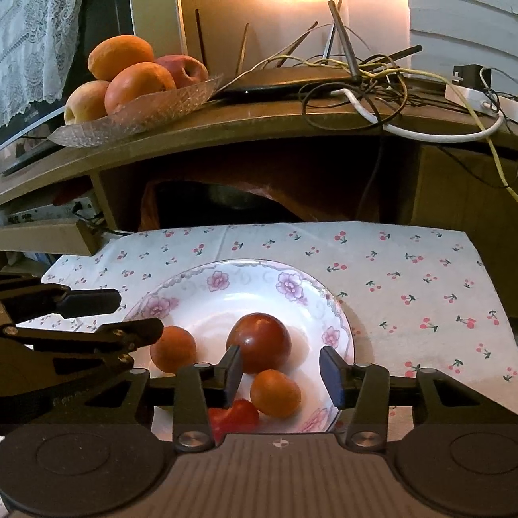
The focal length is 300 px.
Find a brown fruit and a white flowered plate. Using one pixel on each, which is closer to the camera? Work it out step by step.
Brown fruit: pixel (274, 393), depth ≈ 16.2 cm
White flowered plate: pixel (205, 299), depth ≈ 25.1 cm
Compare the depths: 16.2 < 25.1
Closer to the camera: brown fruit
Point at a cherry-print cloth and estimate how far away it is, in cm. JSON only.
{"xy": [416, 294], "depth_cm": 24.1}
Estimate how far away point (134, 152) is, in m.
0.276
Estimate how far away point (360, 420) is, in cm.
6.3
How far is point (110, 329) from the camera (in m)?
0.144
